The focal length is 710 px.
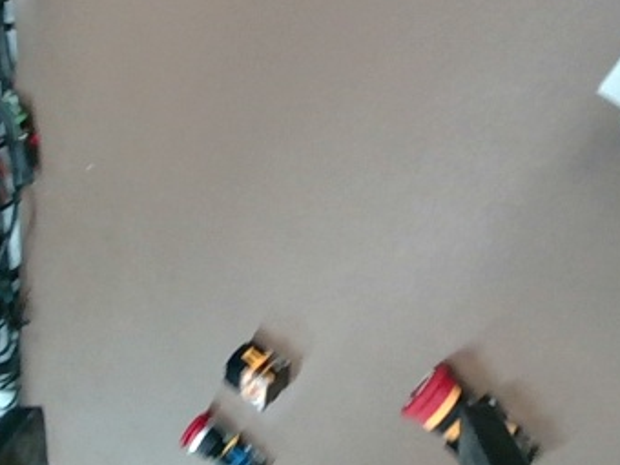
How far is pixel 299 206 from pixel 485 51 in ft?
0.57

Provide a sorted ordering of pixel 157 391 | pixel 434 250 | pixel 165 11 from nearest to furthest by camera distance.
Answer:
pixel 434 250
pixel 165 11
pixel 157 391

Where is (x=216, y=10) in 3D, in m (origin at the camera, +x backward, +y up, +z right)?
(-0.405, 0.131, -0.055)

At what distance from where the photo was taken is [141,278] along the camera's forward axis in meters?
0.64

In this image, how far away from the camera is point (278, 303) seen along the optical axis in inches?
20.44

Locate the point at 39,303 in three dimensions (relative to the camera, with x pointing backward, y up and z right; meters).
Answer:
(-0.845, -0.084, -0.323)

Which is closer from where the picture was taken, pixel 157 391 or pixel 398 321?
pixel 398 321

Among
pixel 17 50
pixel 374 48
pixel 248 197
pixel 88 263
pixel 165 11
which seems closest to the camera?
pixel 374 48

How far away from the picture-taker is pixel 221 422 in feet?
2.24

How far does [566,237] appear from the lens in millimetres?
337

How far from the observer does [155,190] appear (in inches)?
21.56

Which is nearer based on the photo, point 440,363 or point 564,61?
point 564,61

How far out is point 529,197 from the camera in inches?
13.29

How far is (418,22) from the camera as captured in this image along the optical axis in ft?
1.07

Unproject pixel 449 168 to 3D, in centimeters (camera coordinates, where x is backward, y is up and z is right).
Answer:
(-35.9, 3.3, 7.1)

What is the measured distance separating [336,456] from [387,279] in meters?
0.21

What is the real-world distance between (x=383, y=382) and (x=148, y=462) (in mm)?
481

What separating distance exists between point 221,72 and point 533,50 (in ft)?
0.66

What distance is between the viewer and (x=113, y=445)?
921 millimetres

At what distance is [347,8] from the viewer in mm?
346

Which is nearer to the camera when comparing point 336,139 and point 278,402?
point 336,139

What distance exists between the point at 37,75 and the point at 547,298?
442mm

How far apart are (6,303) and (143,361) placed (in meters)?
0.25
